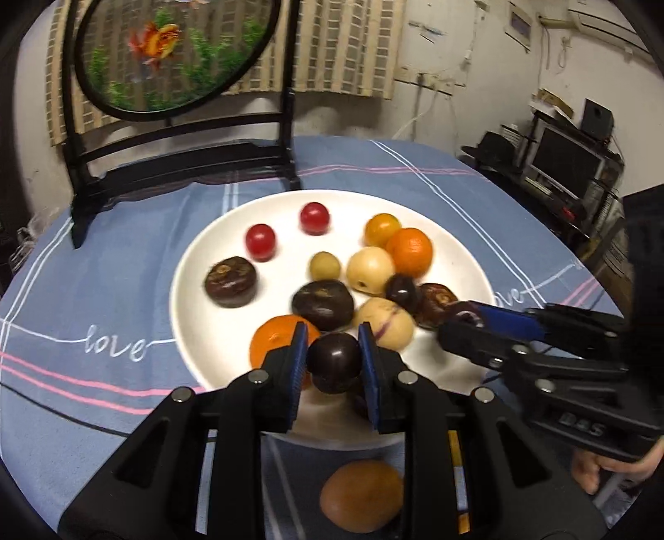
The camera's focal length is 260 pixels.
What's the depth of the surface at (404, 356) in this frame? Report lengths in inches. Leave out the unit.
6.6

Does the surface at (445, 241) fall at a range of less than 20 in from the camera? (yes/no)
yes

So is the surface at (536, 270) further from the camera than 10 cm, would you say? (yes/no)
yes

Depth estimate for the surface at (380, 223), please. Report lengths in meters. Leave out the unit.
0.233

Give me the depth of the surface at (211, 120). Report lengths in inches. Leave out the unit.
11.0

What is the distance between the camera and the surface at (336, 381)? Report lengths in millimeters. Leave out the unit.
104

